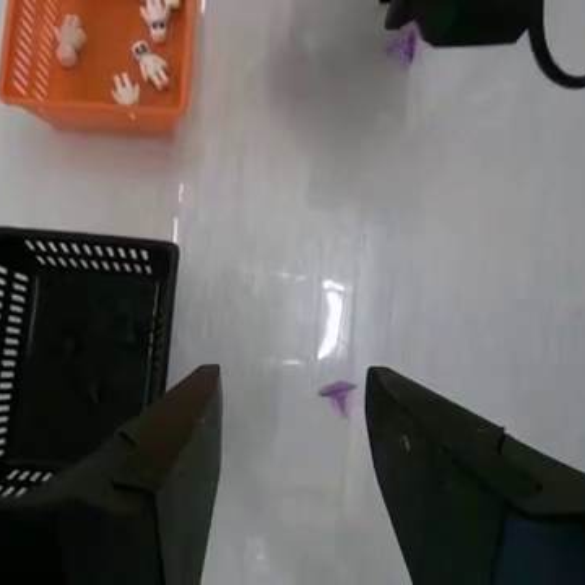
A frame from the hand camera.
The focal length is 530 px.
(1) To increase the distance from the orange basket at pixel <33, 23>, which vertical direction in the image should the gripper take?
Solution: Down.
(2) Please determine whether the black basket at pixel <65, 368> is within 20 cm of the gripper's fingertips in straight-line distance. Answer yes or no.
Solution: No.
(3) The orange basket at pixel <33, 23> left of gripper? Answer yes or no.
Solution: Yes.
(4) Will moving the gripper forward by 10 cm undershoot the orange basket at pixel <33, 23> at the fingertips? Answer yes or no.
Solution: Yes.
